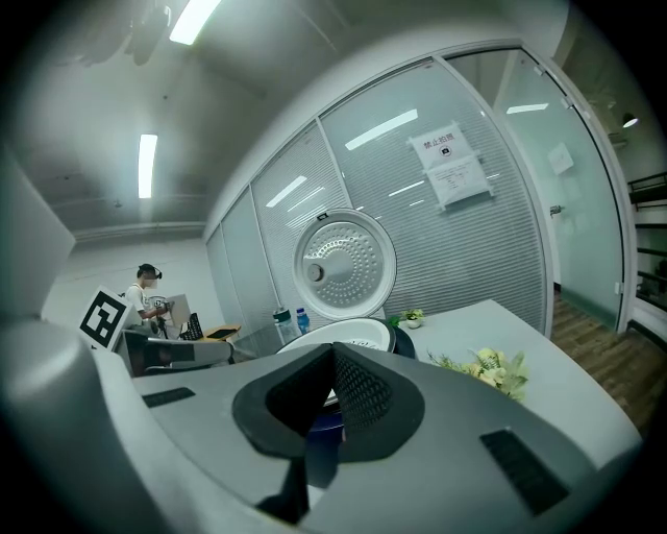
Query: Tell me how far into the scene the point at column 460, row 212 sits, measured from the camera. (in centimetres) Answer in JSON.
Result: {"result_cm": 71.9}
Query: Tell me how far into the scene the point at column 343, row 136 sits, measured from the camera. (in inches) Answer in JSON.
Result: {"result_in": 39.4}
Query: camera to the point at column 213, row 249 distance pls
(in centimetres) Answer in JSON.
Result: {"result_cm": 268.1}
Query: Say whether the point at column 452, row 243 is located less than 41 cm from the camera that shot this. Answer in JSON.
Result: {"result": false}
